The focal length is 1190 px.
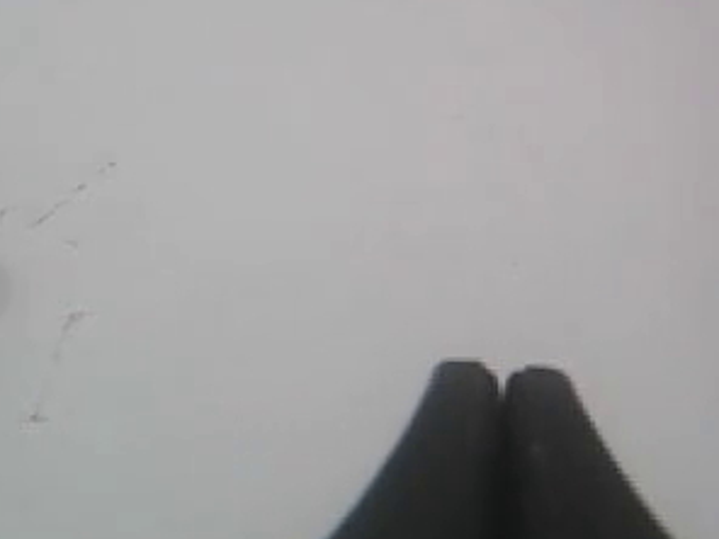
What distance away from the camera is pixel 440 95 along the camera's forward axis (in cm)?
44.1

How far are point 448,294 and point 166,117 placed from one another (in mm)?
130

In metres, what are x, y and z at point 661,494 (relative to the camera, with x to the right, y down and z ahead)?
(0.021, 0.016, 0.084)

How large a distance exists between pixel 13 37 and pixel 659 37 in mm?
252

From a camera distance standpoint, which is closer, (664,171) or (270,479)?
(270,479)

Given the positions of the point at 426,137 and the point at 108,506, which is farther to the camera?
the point at 426,137

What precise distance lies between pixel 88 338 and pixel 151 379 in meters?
0.03

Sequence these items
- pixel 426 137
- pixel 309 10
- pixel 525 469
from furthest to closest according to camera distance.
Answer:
1. pixel 309 10
2. pixel 426 137
3. pixel 525 469

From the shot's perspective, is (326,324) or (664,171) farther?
(664,171)

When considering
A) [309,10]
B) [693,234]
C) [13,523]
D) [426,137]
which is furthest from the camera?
[309,10]

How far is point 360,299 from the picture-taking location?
0.36 metres

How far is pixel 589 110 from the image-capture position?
1.431 ft

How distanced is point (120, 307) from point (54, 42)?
0.484ft

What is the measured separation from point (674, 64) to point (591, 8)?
0.166 feet

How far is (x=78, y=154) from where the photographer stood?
41.3cm

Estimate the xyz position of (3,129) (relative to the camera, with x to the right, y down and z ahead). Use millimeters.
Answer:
(-119, -48, 421)

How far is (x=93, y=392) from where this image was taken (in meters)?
0.34

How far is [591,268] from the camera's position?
37.3cm

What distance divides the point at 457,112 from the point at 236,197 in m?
0.09

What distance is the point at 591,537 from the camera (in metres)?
0.08

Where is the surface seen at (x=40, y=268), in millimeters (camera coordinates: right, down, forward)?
(-94, -1, 373)

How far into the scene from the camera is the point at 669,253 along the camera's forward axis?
14.86 inches

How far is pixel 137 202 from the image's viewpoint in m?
0.40
